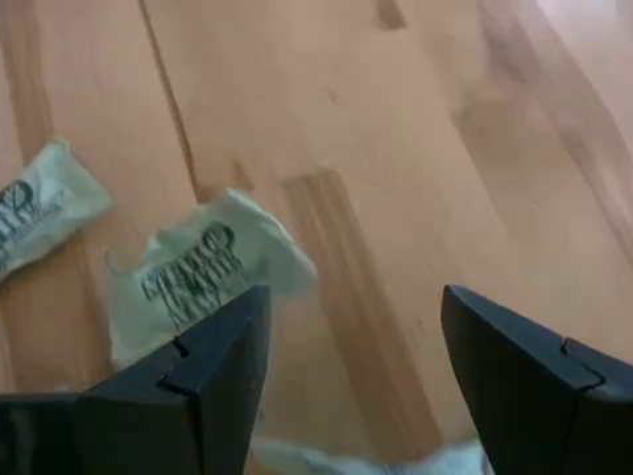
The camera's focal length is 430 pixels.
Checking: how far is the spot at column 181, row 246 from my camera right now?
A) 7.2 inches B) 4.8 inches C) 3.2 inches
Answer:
B) 4.8 inches
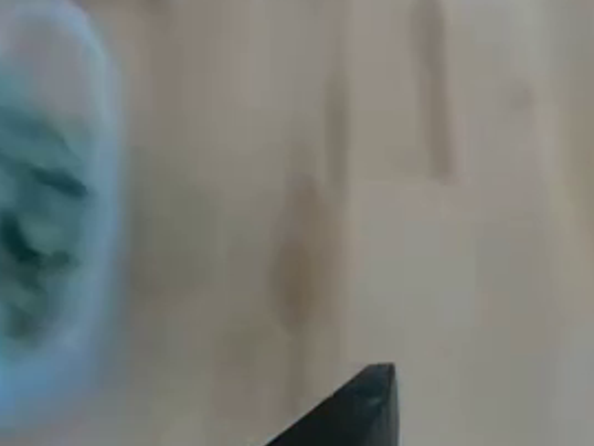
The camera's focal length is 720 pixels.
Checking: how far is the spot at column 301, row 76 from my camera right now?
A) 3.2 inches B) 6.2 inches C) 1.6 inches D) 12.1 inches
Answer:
D) 12.1 inches
